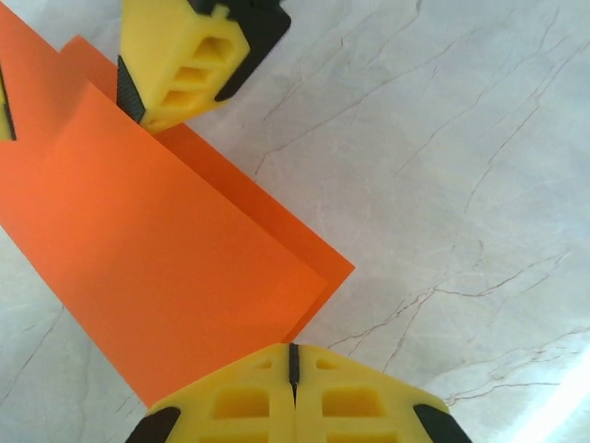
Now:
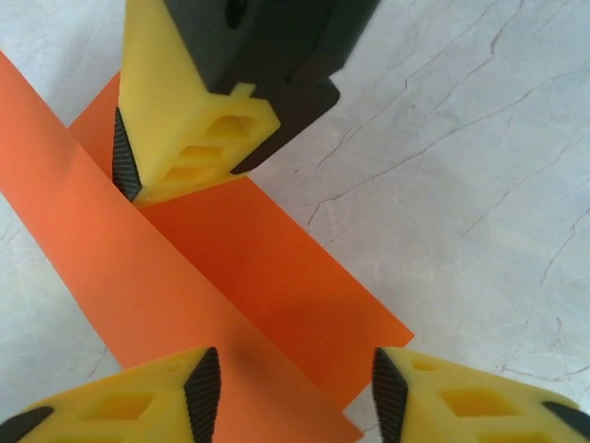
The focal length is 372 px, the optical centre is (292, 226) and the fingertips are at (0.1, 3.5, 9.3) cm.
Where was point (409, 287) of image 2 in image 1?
[349, 224]
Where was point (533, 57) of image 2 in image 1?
[453, 14]
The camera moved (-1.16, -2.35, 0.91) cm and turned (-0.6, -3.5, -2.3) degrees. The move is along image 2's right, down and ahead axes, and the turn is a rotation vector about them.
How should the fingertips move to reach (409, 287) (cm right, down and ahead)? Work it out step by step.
Same point in image 1: (349, 224)
Lens distortion: small
Corrected for the turn = (349, 224) rotated by (0.6, 3.5, 2.3) degrees = (373, 223)
Shift in y = 223 − 287 = -64 px
Pixels from centre = 223 − 226 = -3 px
Depth = (focal length × move down − pixels from centre × move ahead) / shift = (372 × (-2.35) − (-3) × 0.91) / (-64) = (-874.2 − (-2.73)) / (-64) = -871.47 / (-64) = 13.6 cm
Right of the camera = (x − centre x) × depth / focal length = (409 − 292) × 13.6 / 372 = 4.3 cm
Down from the camera = (y − centre y) × depth / focal length = (287 − 226) × 13.6 / 372 = 2.2 cm
From the fingertips = (right, down, depth) − fingertips = (4.3, 2.2, 13.6) − (0.1, 3.5, 9.3) = (4.2, -1.3, 4.3) cm
Between the fingers? no
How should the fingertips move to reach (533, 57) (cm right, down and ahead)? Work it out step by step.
Same point in image 1: (453, 14)
Lens distortion: small
Corrected for the turn = (453, 14) rotated by (0.6, 3.5, 2.3) degrees = (491, 10)
Shift in y = 10 − 57 = -47 px
Pixels from centre = 10 − 226 = -216 px
Depth = (focal length × move down − pixels from centre × move ahead) / shift = (372 × (-2.35) − (-216) × 0.91) / (-47) = (-874.2 − (-196.56)) / (-47) = -677.64 / (-47) = 14.4 cm
Right of the camera ≈ 9.5 cm
Down from the camera ≈ -6.6 cm
From the fingertips = (right, down, depth) − fingertips = (9.5, -6.6, 14.4) − (0.1, 3.5, 9.3) = (9.4, -10.1, 5.1) cm
Between the fingers? no
